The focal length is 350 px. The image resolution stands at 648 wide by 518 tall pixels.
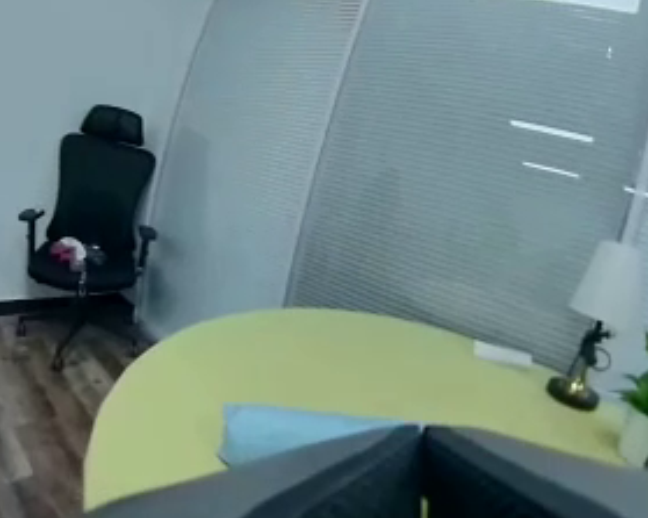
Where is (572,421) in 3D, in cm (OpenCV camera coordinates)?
(47.1, 33.1, 53.7)

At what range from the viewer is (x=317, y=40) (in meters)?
1.34

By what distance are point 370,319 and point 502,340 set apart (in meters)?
0.41

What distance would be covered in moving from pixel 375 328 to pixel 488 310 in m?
0.36

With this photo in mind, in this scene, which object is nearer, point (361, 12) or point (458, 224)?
point (458, 224)

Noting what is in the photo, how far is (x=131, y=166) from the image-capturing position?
73.24 inches

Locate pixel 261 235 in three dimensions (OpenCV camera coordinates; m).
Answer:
(-0.263, -0.096, 1.486)

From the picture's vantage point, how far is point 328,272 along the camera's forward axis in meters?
1.29

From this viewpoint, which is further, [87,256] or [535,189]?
[87,256]

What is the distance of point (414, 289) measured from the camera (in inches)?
43.36

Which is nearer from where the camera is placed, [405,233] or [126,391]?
[126,391]

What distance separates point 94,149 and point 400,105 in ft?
5.35

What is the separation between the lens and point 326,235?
1.30 m

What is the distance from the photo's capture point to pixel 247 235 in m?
1.54

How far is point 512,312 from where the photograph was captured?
922 millimetres

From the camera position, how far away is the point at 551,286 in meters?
0.85

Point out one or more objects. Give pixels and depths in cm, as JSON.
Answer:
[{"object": "umbrella", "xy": [296, 433], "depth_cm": 35.9}]

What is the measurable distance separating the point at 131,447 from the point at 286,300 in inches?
41.96
